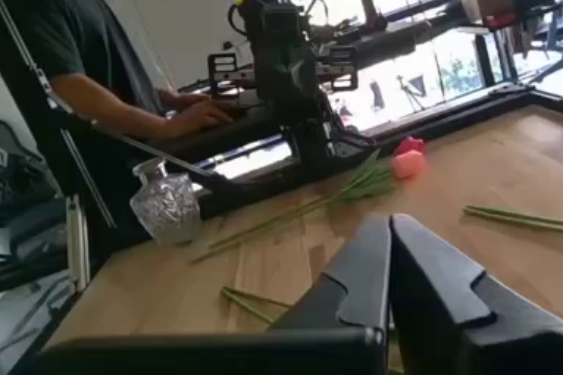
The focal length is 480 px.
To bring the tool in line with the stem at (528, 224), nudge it right.
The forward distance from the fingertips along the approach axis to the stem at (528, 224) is 30.9 cm.
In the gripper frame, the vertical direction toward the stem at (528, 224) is down.
